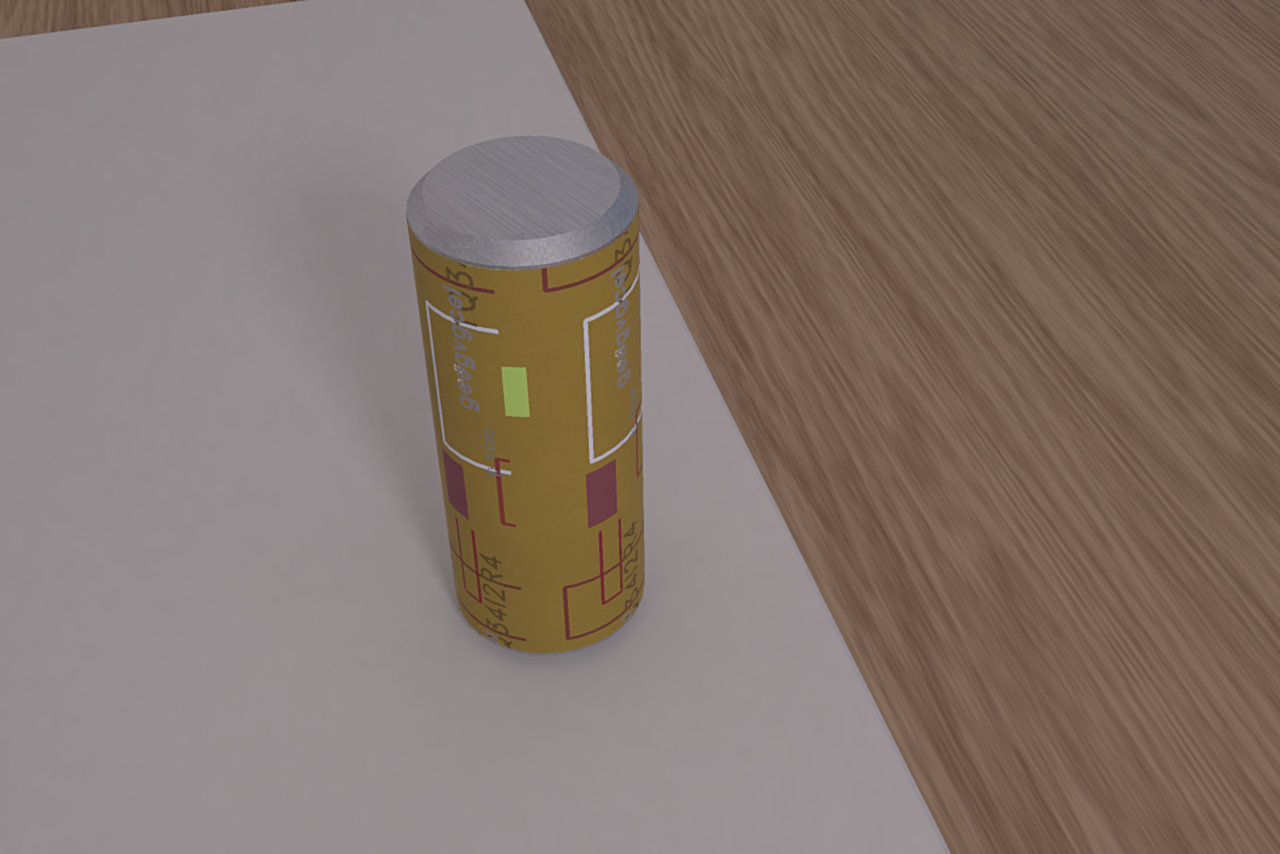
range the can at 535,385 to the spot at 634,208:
1.8 inches.
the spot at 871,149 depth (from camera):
72.9 inches.
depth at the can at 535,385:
13.9 inches.
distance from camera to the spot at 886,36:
81.9 inches.
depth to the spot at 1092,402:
58.4 inches.
